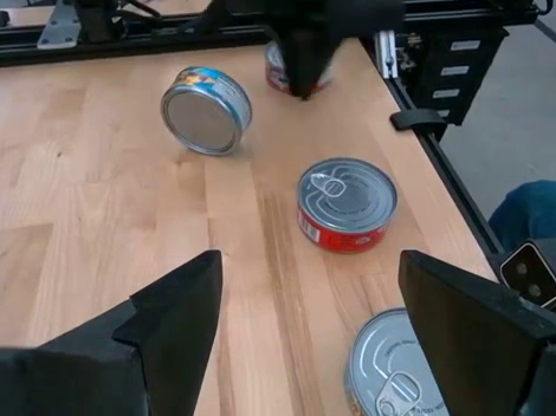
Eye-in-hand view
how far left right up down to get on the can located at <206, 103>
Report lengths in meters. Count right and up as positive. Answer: [-0.076, +0.025]
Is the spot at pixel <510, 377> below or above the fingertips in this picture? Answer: below
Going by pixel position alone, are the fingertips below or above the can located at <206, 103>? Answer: below
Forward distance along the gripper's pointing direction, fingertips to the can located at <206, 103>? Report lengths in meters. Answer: 0.270
